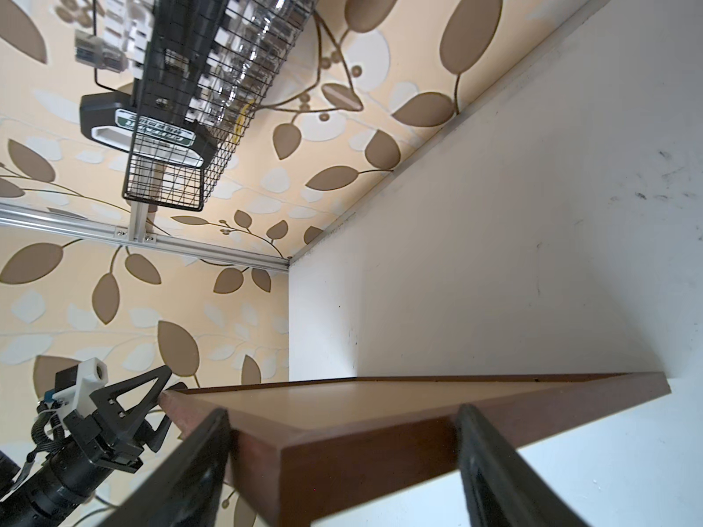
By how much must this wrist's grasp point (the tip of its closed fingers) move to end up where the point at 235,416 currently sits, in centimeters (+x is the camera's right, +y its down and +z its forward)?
(-3.7, 0.3, 1.1)

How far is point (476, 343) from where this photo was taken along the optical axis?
15.77 inches

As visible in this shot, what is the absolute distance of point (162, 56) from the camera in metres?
0.224

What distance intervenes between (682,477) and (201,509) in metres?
0.361

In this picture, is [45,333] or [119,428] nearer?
[119,428]

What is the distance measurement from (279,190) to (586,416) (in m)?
0.608

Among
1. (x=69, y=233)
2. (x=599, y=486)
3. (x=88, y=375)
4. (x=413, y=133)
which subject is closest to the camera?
(x=599, y=486)

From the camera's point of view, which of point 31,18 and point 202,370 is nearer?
point 31,18

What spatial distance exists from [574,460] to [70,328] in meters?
0.910

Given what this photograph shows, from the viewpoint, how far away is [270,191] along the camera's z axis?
65.0cm

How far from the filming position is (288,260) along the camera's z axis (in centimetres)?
98.1

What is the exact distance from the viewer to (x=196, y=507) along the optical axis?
0.078m

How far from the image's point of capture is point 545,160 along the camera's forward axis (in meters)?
0.366

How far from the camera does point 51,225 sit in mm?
653

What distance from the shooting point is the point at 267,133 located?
50.4 centimetres

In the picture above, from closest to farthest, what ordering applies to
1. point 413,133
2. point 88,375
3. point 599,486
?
point 599,486 → point 88,375 → point 413,133

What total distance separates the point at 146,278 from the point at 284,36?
747 mm

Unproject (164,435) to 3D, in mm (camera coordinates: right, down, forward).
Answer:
(-251, 216, 389)

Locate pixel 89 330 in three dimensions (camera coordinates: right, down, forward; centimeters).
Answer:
(-59.9, 14.4, 65.2)

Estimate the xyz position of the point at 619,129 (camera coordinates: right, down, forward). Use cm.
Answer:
(27.6, -13.0, 31.3)

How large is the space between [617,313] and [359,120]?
1.366 ft

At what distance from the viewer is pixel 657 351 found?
10.58 inches

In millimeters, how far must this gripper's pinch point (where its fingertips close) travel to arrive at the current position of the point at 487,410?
62

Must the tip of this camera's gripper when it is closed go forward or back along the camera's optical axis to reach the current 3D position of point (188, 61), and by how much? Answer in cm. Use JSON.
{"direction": "forward", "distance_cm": 13.8}

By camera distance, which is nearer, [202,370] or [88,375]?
[88,375]

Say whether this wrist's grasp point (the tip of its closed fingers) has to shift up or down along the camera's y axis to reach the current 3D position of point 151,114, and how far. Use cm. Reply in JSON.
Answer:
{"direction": "up", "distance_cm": 18.5}

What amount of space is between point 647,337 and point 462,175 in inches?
11.10
